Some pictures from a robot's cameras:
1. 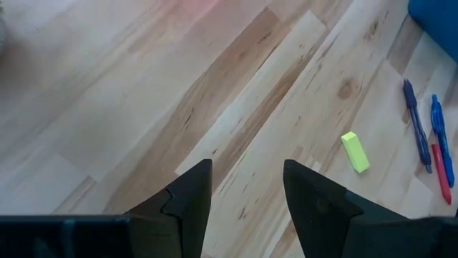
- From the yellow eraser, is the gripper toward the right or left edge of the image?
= left
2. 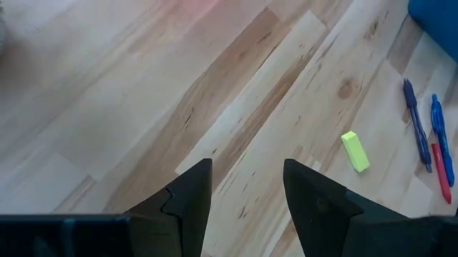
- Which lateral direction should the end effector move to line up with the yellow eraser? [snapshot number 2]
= right
